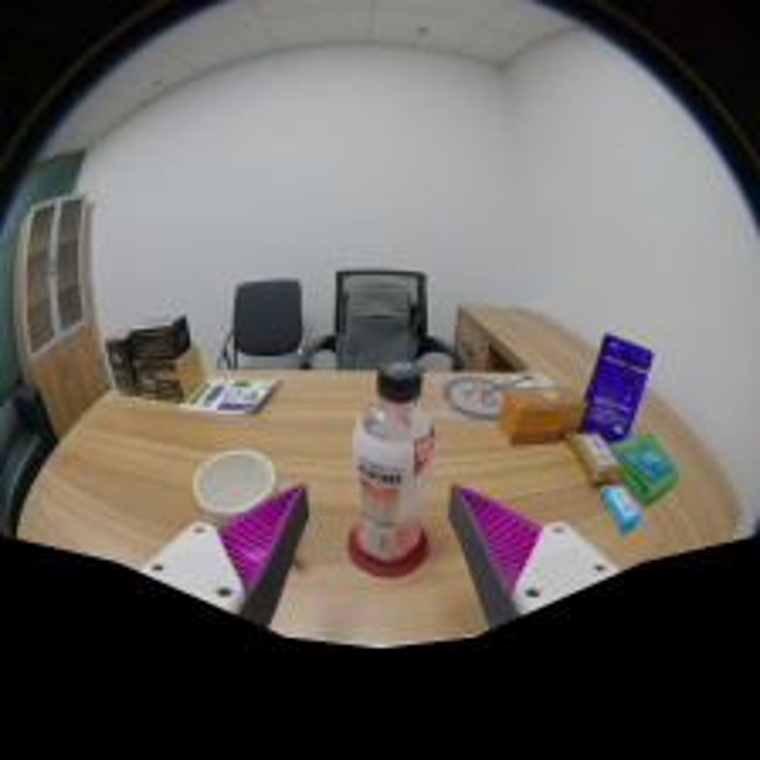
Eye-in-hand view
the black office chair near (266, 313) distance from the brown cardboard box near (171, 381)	98 cm
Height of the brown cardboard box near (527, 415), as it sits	8 cm
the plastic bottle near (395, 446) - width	6 cm
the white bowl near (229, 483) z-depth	29 cm
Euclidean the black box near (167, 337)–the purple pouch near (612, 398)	86 cm
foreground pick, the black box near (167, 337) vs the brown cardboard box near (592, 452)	the brown cardboard box
